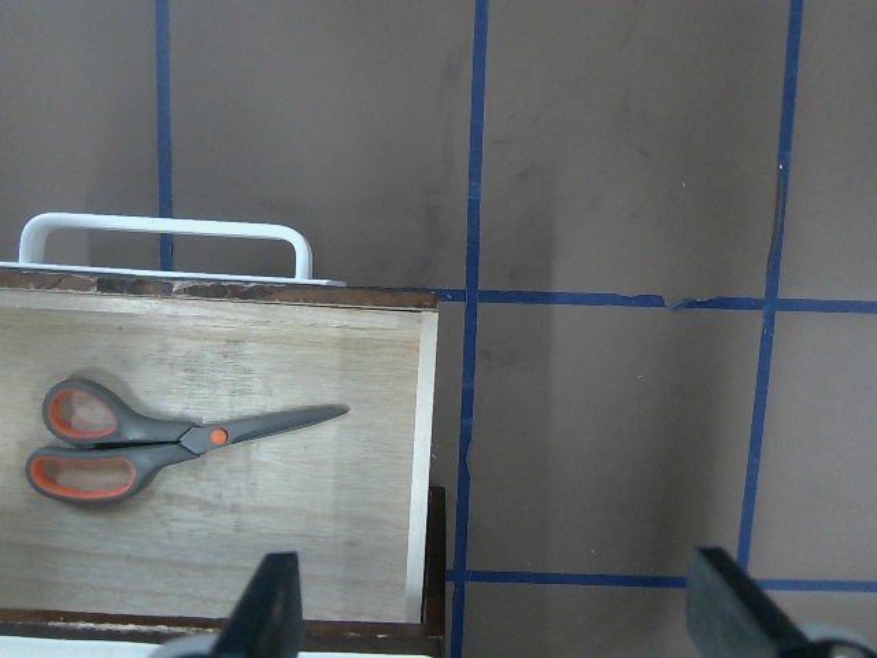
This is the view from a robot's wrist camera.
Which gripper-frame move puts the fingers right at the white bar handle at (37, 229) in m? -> Left by 0.248 m, then up by 0.097 m, then forward by 0.218 m.
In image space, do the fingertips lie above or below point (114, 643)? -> Above.
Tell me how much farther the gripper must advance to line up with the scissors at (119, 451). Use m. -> 0.222 m.
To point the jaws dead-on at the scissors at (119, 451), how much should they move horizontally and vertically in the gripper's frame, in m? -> Left by 0.208 m, then down by 0.036 m.
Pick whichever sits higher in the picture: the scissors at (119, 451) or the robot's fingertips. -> The scissors at (119, 451).
